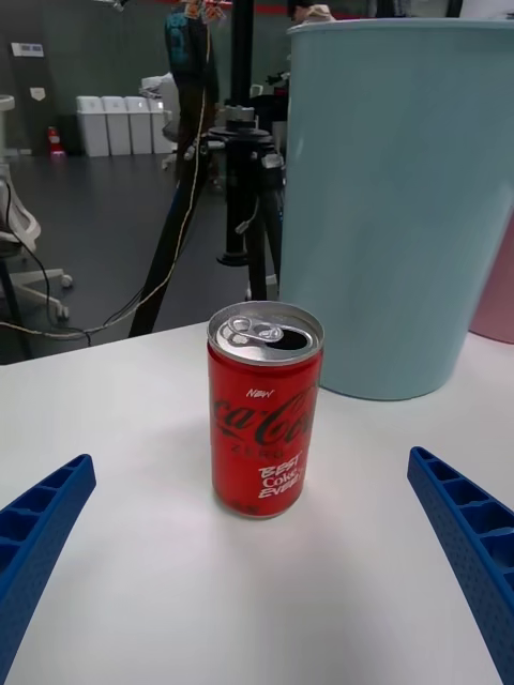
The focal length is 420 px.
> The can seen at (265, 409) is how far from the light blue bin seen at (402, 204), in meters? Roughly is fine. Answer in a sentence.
The light blue bin seen at (402, 204) and the can seen at (265, 409) are 0.14 meters apart.
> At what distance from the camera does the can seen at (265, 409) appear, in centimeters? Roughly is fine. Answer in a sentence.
The z-distance from the camera to the can seen at (265, 409) is 18 centimeters.
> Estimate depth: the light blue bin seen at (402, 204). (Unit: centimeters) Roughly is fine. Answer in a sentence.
The camera sees the light blue bin seen at (402, 204) at a depth of 23 centimeters.
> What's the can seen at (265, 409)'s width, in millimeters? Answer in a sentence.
Side to side, the width of the can seen at (265, 409) is about 48 millimeters.
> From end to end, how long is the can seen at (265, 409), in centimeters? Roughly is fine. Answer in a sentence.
Measured along its longest side, the can seen at (265, 409) is about 11 centimeters.
